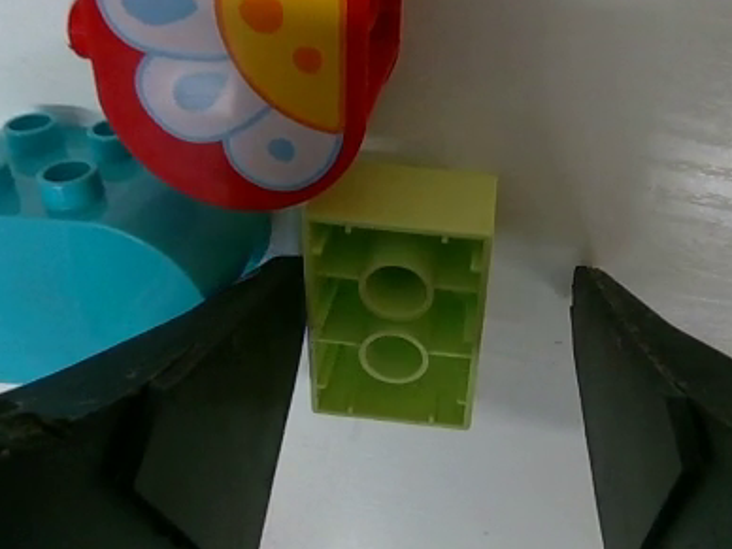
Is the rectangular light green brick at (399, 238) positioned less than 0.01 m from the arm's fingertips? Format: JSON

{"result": false}

